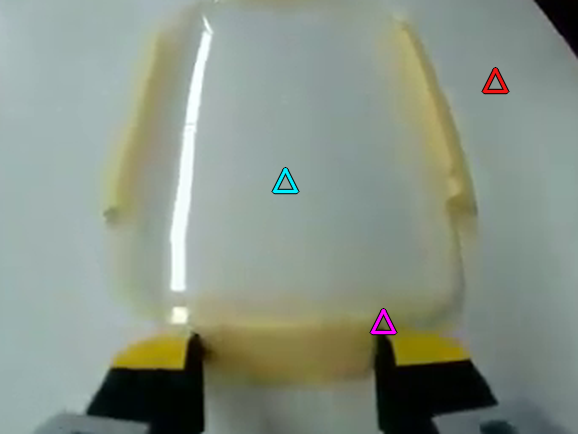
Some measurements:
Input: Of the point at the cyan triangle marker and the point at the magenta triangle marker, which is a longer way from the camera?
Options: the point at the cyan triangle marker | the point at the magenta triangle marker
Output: the point at the cyan triangle marker
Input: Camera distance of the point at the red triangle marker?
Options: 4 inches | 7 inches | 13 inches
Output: 7 inches
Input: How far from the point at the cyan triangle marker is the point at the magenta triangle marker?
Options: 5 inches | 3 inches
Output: 3 inches
